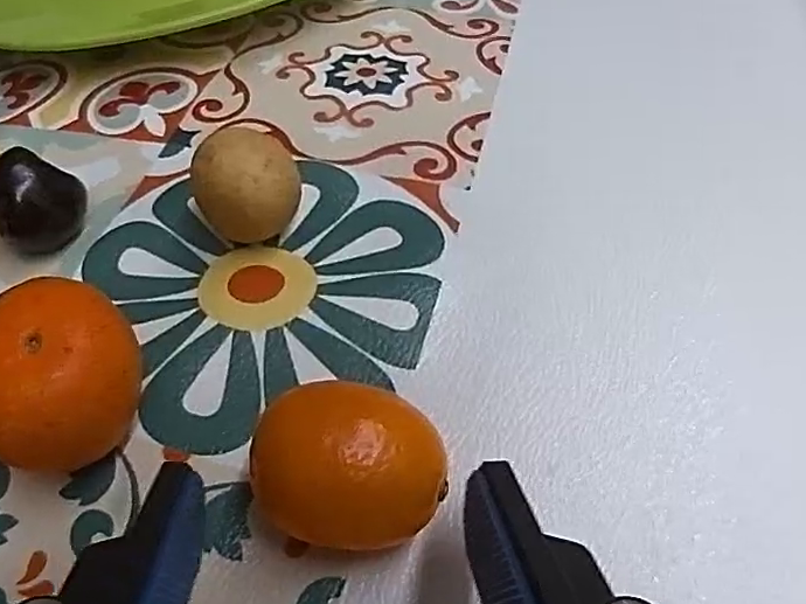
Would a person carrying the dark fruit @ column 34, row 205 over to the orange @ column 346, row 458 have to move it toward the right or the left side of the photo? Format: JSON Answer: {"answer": "right"}
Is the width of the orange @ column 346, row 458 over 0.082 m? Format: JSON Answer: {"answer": false}
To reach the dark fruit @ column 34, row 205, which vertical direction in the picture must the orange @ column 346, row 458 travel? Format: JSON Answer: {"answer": "up"}
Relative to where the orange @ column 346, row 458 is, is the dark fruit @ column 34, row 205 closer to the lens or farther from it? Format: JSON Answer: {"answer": "farther"}
